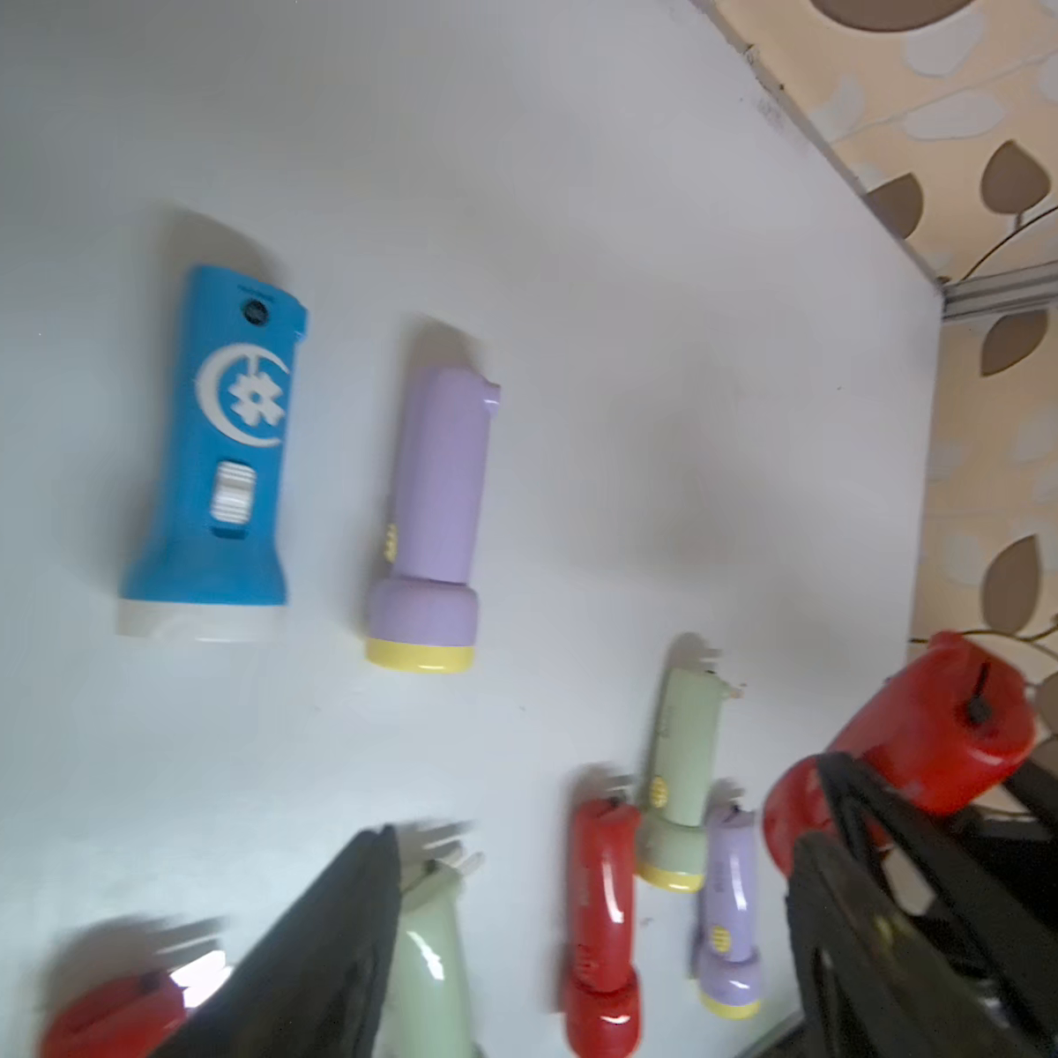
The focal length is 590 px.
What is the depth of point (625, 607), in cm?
36.7
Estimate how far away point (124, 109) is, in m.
0.198
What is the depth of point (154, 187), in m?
0.204
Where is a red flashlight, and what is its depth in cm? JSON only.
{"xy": [599, 997], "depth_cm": 32.2}
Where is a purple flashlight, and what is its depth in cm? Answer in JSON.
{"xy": [423, 604], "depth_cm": 23.7}
